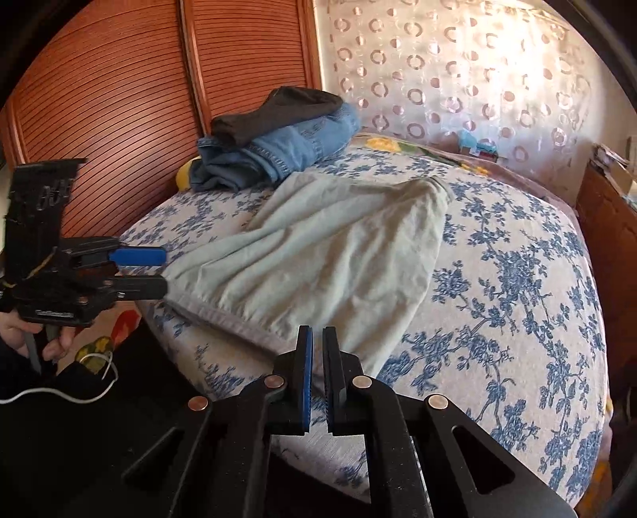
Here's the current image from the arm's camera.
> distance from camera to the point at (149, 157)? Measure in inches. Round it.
26 inches or so.
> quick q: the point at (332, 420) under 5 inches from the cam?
Yes.
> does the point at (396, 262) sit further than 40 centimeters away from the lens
No.
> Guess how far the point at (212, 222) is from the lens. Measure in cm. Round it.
33 centimeters.
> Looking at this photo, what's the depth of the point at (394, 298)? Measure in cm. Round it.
Around 19 centimeters.
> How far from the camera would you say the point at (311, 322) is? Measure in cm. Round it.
19 centimeters from the camera.
